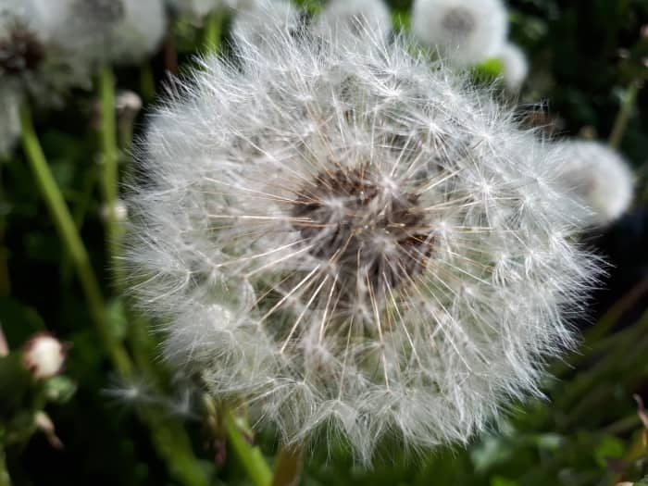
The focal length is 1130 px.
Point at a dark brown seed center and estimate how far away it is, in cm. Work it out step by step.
Position in the image: (364, 228)
Endpoints: (305, 185), (421, 268)
Size in pixels = √((421 - 305)² + (268 - 185)²) = 143 px
Actual size ≈ 1.4 cm
Depth = focal length × actual size / size in pixels = 1130 × 1.4 / 143 = 11.1 cm
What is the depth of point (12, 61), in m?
0.142
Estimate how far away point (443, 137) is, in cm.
11.6
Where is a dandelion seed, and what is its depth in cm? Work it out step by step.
Position in the image: (355, 241)
Endpoints: (143, 144), (569, 344)
Size in pixels = √((569 - 143)² + (344 - 144)²) = 471 px
Actual size ≈ 4.6 cm
Depth = focal length × actual size / size in pixels = 1130 × 4.6 / 471 = 11.0 cm
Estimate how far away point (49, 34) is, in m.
0.139
